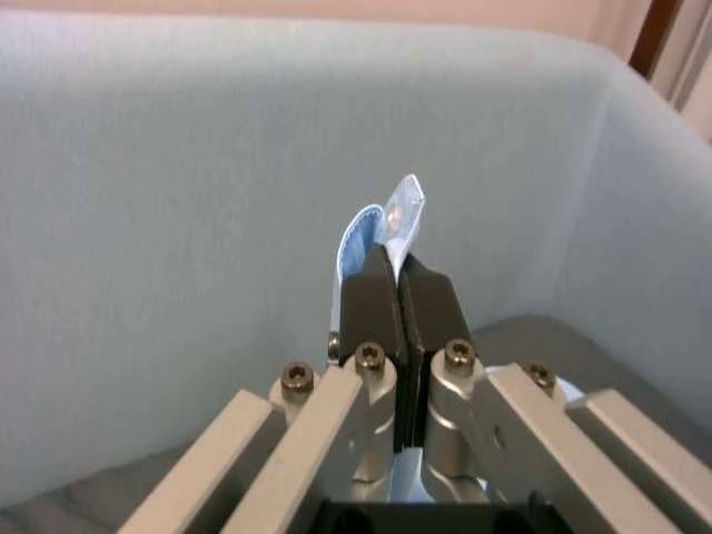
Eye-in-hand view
Q1. I want to know how far point x=413, y=415 is from the camera.
A1. 0.098 m

Q2. I want to know how far point x=323, y=320 is from the camera.
A2. 0.505 m

Q3. I want to know how far point x=417, y=344 is from the camera.
A3. 0.096 m

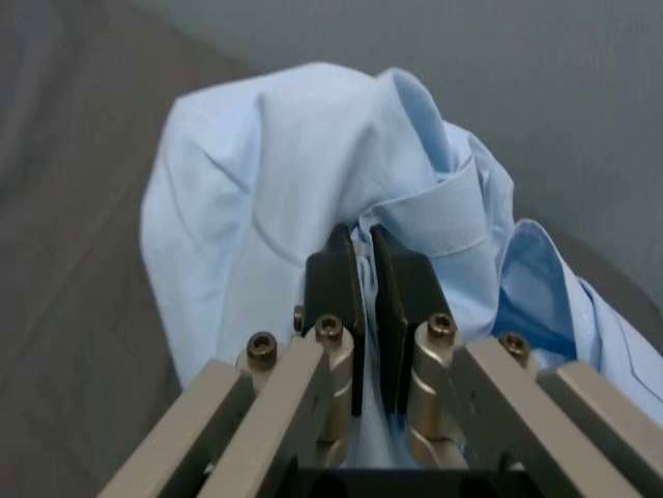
Q4. I want to know how far point x=322, y=205 is from the camera.
A4. 0.137 m

Q5. I want to know how far point x=660, y=197 is from the camera.
A5. 0.540 m

Q6. I want to know how far point x=123, y=155 is from the camera.
A6. 0.269 m

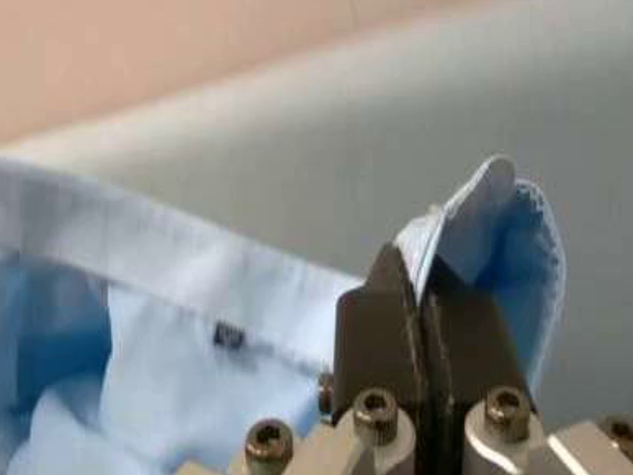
Q7. I want to know how far point x=345, y=190 is from the camera.
A7. 0.567 m

Q8. I want to know how far point x=265, y=120 is from the camera.
A8. 0.599 m

Q9. I want to know how far point x=192, y=189 is from the camera.
A9. 0.686 m

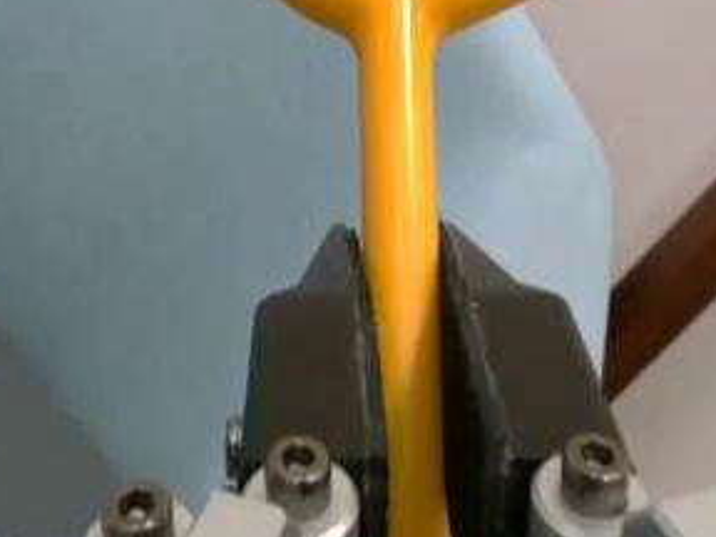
Q10. I want to know how far point x=632, y=180 is from the camera.
A10. 0.690 m

Q11. I want to know how far point x=396, y=217 is from the camera.
A11. 0.120 m

Q12. I want to know how far point x=607, y=520 is from the camera.
A12. 0.083 m

